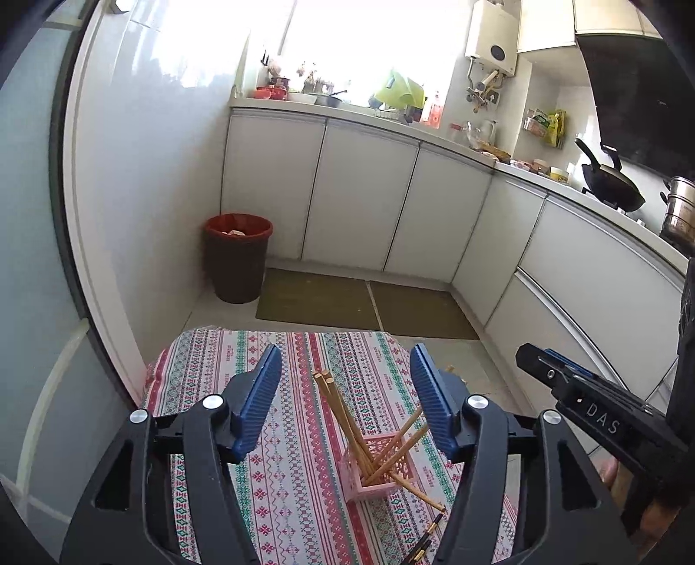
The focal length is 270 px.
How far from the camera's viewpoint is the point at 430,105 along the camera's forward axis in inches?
54.51

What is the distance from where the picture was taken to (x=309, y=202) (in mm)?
1101

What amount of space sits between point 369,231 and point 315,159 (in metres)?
0.406

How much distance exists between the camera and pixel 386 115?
1319mm

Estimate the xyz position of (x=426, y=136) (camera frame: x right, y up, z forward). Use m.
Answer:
(0.332, 0.622, 0.975)

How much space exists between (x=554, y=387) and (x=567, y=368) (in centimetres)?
1.5

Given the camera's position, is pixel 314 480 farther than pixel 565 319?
No

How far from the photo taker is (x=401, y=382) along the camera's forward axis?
524 mm

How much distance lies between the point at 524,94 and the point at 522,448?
186.5 centimetres

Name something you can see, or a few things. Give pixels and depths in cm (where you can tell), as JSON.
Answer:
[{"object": "wok", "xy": [613, 183]}, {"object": "red-lined waste bin", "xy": [237, 257], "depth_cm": 89.9}, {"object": "patterned tablecloth", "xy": [300, 435], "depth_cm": 37.8}, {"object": "pink lattice holder", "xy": [377, 472], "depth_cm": 28.5}]

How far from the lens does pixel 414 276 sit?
4.488 feet

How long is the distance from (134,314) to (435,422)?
2.151 ft

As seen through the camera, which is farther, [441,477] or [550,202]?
[550,202]

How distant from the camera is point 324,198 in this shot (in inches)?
43.27

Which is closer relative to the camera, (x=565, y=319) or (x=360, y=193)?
(x=565, y=319)

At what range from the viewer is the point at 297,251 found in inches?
48.38

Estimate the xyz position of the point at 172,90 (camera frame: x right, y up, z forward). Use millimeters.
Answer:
(-407, 451, 396)

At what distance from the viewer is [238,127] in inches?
34.92
